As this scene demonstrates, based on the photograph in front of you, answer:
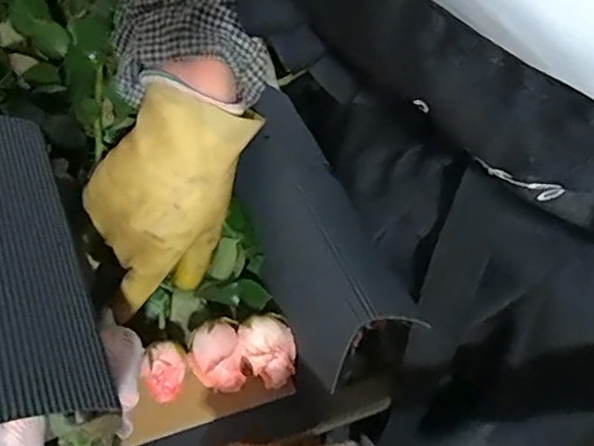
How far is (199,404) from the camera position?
1.445ft

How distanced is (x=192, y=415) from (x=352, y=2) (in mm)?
322

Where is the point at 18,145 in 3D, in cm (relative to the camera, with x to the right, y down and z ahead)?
(-18.1, -5.1, 36.6)

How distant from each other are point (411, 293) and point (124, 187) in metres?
0.202

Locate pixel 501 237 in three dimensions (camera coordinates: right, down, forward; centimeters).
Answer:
(12.0, 0.8, 37.1)

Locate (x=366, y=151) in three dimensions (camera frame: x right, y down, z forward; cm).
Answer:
(4.5, -4.9, 40.9)

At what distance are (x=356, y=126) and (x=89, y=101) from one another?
11.14 inches

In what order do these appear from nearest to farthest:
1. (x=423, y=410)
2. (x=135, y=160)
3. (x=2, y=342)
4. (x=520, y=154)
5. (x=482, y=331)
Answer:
(x=520, y=154), (x=2, y=342), (x=135, y=160), (x=482, y=331), (x=423, y=410)

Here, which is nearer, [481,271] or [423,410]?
[481,271]

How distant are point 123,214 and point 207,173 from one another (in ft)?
0.203

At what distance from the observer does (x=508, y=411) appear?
0.436 m

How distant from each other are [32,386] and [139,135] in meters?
0.165

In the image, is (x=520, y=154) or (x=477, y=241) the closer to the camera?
(x=520, y=154)

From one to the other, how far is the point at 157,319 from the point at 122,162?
15.4 cm

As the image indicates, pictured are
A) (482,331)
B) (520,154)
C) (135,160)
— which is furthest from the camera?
(482,331)

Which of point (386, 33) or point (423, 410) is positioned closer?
point (386, 33)

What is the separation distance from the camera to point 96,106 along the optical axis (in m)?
0.560

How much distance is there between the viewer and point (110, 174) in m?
0.363

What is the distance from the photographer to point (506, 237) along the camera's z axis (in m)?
0.370

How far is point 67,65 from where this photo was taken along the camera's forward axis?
22.30 inches

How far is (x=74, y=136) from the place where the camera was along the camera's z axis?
20.49 inches

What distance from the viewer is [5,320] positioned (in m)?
0.279

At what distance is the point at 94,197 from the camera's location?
38.3cm
